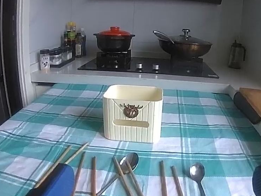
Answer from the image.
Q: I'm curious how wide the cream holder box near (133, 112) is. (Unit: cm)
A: 15.7 centimeters
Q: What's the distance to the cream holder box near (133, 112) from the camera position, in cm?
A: 56.2 centimeters
